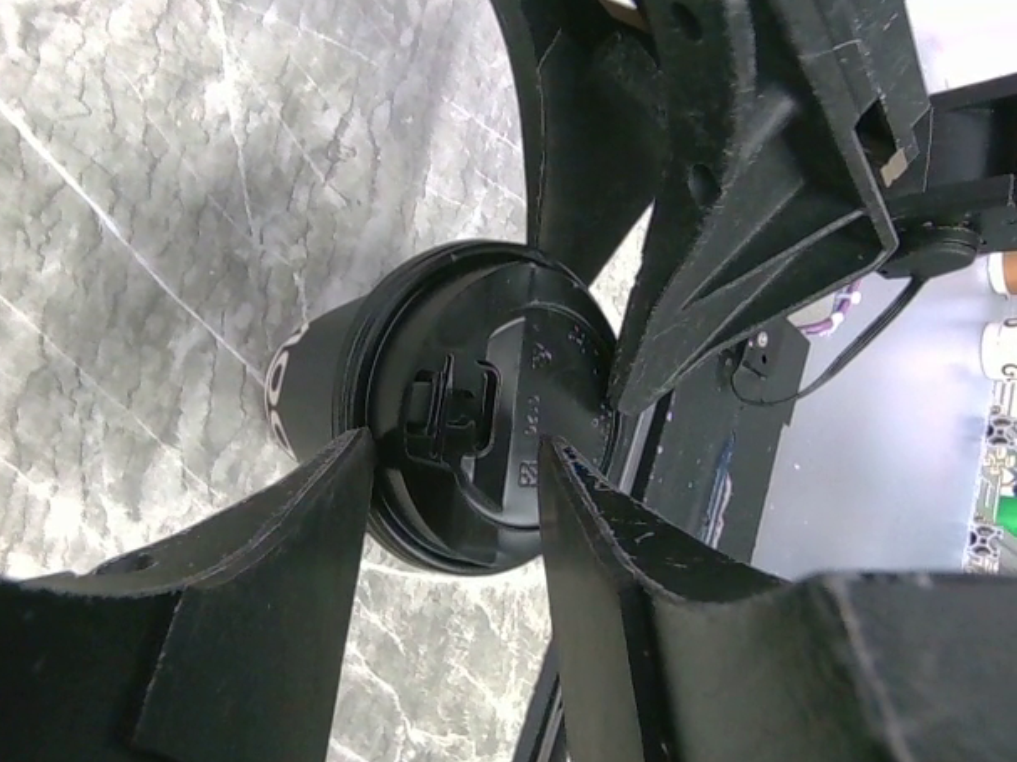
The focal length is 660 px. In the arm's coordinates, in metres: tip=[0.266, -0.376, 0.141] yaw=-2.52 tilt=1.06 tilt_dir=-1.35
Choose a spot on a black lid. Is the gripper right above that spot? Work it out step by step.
Black lid: pixel (493, 357)
Going straight down, the gripper lands at: (433, 444)
Offset right in the image ~ 0.017 m
Offset up in the image ~ 0.021 m
Image right, in the arm's axes = (cos(yaw), sin(yaw)) = (cos(-2.52), sin(-2.52)) = (-0.813, -0.582)
Image up, in the arm's axes = (-sin(yaw), cos(yaw)) = (0.582, -0.813)
Move = offset right * image right + offset up * image up = 0.017 * (-0.813, -0.582) + 0.021 * (0.582, -0.813) = (-0.002, -0.027) m
Target = tip + move = (0.266, -0.376) + (-0.002, -0.027) = (0.264, -0.403) m
Length of the move = sqrt((-0.002)**2 + (-0.027)**2) = 0.027 m
Lined up (within 0.02 m)? 0.027 >= 0.02, so no
